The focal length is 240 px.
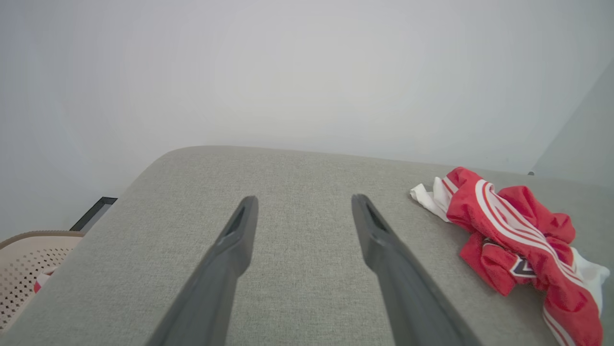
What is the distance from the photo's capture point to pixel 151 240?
0.920 feet

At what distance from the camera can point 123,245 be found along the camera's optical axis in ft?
0.902

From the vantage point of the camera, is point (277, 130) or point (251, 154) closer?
point (251, 154)

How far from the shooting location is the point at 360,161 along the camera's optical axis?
45.1 centimetres

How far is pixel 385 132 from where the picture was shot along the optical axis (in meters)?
0.612

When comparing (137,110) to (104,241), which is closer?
(104,241)

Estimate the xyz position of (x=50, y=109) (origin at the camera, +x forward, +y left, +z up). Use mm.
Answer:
(521, 608, 133)

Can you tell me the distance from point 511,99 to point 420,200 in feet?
1.513

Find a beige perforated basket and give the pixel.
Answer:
[23, 259]

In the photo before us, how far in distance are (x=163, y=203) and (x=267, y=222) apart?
0.160 m

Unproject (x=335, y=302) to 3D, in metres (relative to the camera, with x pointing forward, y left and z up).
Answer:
(0.233, -0.028, -0.137)

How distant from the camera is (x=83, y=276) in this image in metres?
0.240

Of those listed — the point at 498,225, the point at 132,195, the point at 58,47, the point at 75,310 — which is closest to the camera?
the point at 75,310

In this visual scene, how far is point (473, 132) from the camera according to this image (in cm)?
62.5

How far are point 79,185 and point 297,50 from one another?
72.2 cm

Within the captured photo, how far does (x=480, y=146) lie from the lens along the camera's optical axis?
0.652 metres

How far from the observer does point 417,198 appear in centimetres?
35.4

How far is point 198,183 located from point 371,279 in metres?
0.287
